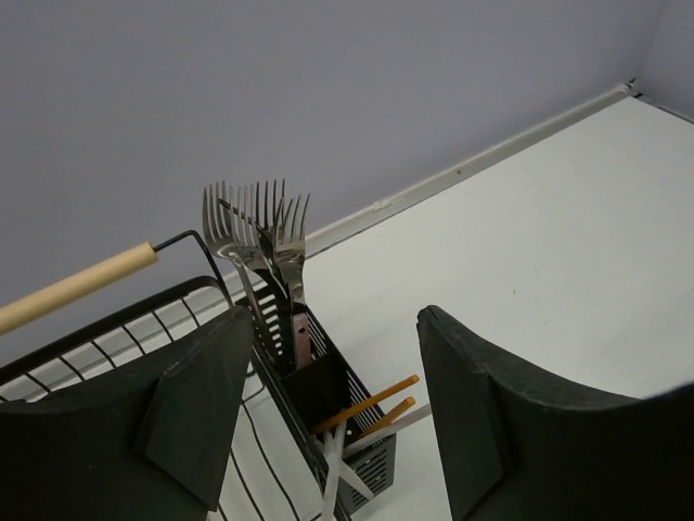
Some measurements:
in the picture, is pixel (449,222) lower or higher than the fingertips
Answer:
Higher.
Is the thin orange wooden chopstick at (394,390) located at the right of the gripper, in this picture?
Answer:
Yes.
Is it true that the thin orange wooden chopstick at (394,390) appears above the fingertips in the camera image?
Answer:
No.
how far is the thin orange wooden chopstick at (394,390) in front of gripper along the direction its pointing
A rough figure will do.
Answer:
About 2 cm.
